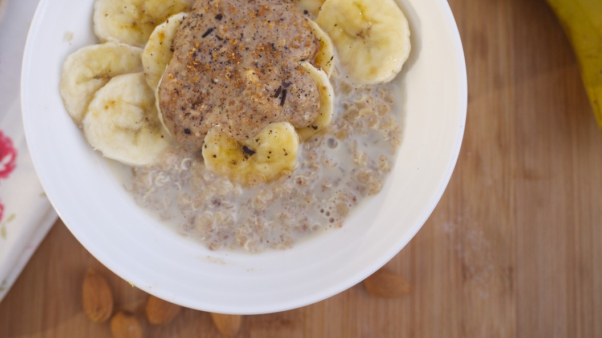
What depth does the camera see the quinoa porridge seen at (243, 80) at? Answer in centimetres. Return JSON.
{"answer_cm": 22.5}
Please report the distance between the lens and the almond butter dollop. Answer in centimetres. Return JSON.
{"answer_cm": 22.5}
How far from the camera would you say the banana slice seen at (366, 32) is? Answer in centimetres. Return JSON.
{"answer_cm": 23.7}
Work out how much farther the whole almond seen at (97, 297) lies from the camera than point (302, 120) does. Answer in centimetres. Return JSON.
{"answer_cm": 3.9}
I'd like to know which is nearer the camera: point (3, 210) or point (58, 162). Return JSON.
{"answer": "point (58, 162)"}
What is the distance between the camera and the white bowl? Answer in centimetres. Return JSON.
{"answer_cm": 24.0}
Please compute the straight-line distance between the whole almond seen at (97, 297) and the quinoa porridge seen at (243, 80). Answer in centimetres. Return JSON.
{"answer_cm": 11.3}
